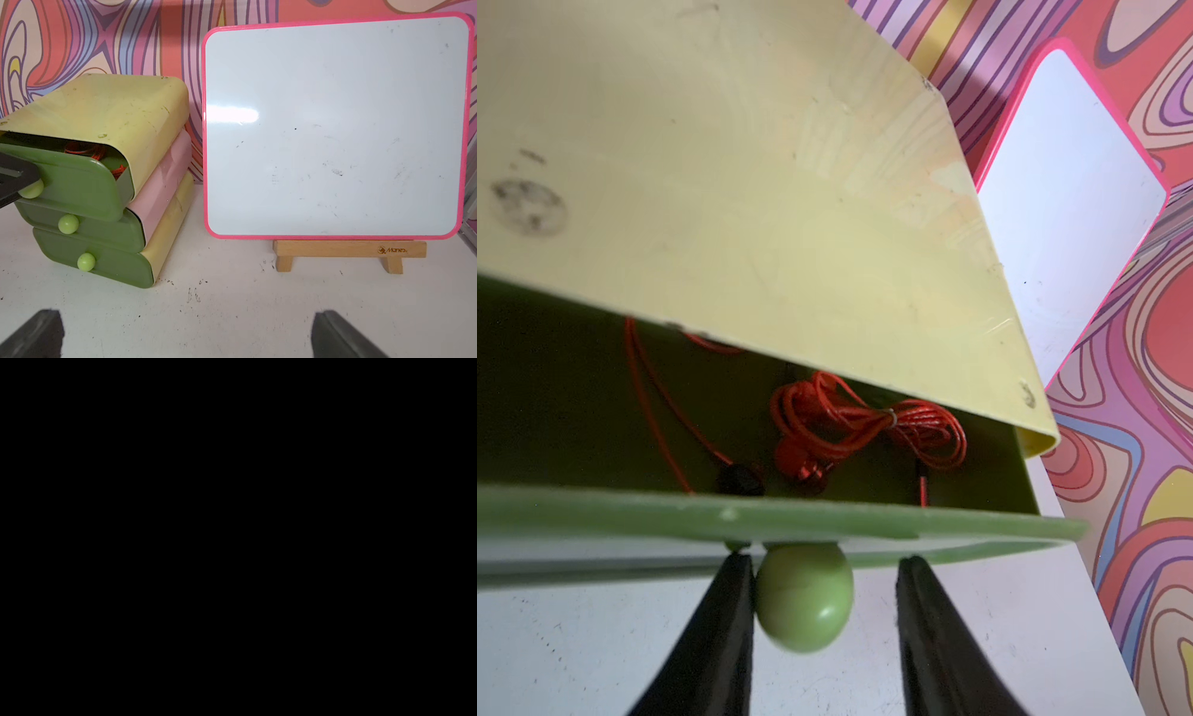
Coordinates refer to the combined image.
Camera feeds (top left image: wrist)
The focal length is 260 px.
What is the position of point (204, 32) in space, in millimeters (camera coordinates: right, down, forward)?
(-63, -239, 452)

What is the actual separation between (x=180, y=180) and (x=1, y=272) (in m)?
0.322

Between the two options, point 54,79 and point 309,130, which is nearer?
point 309,130

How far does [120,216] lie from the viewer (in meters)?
0.255

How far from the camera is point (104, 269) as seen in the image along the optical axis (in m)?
0.353

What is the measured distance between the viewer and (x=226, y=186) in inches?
14.95

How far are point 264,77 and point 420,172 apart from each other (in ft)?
0.805

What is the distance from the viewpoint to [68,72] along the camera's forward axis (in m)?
0.483

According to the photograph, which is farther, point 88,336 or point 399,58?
point 399,58

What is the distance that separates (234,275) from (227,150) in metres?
0.177

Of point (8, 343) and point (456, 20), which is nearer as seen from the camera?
point (8, 343)

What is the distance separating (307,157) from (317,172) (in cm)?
2.4

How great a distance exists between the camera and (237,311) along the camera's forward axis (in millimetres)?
360

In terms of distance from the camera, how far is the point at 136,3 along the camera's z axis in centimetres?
42.8

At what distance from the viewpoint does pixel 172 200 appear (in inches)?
15.68

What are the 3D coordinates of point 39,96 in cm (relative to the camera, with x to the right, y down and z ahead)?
(-44.0, -17.0, 50.6)

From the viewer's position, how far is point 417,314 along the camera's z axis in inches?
15.29
